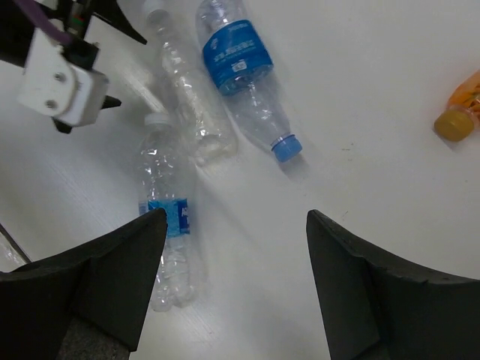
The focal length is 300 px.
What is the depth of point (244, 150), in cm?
38.8
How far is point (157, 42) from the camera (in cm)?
40.3
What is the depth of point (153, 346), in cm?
36.2
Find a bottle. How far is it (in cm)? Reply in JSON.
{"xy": [163, 168], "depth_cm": 38.4}
